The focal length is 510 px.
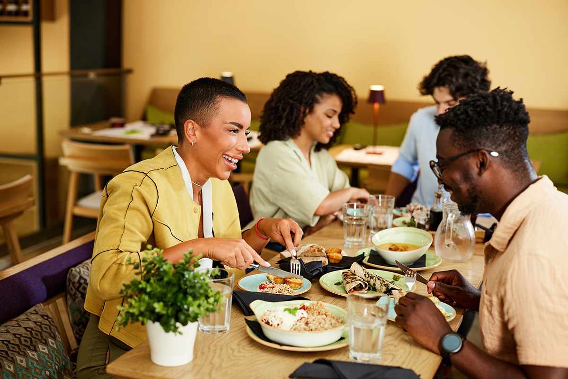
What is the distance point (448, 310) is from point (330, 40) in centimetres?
465

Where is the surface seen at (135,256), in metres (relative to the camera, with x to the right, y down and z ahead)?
(-0.39, 0.18, 1.35)

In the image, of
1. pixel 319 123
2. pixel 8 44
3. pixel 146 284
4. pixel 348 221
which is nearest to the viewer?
pixel 146 284

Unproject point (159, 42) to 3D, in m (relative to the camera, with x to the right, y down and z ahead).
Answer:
(-1.51, -1.78, 6.23)

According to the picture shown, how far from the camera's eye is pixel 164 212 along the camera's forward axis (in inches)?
60.3

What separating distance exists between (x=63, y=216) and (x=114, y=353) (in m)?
3.96

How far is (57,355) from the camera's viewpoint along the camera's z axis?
157cm

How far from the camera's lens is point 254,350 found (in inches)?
45.5

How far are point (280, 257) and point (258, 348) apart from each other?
2.20 feet

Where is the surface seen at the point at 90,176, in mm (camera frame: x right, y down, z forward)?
(-1984, -134, 5266)

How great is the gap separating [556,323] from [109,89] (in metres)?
5.65

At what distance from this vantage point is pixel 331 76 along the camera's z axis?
2.73 meters

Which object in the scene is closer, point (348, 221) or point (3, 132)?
point (348, 221)

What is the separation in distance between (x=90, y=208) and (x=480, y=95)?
331 centimetres

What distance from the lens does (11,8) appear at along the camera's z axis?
495cm

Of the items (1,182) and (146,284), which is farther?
(1,182)

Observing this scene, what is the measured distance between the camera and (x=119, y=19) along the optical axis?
239 inches

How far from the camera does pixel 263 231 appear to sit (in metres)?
1.88

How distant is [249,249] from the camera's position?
4.71 ft

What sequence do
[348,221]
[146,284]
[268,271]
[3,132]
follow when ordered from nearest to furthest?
1. [146,284]
2. [268,271]
3. [348,221]
4. [3,132]

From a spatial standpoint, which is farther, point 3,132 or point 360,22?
point 360,22

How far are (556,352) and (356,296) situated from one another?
0.41 meters

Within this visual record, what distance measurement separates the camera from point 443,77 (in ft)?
9.59
